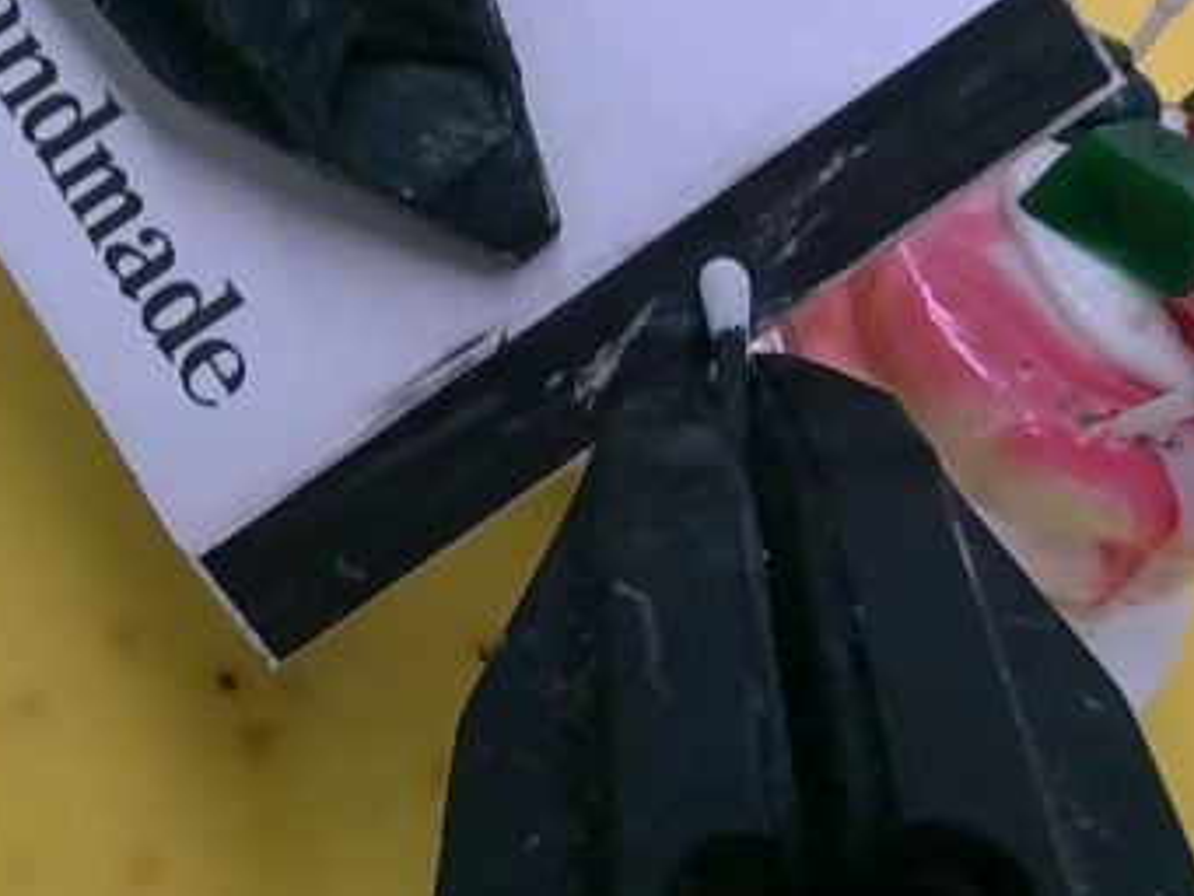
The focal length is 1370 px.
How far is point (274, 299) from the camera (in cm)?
10.9
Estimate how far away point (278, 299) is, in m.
0.109
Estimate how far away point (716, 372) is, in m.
0.099
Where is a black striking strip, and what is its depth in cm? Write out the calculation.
Location: (985, 92)
Endpoints: (238, 611), (1081, 25)
Span in pixels = √((1081 - 238)² + (611 - 25)²) = 1027 px
True span ≈ 8.3 cm
Distance from the camera = focal length × true span / span in pixels = 1370 × 8.3 / 1027 = 11.1 cm
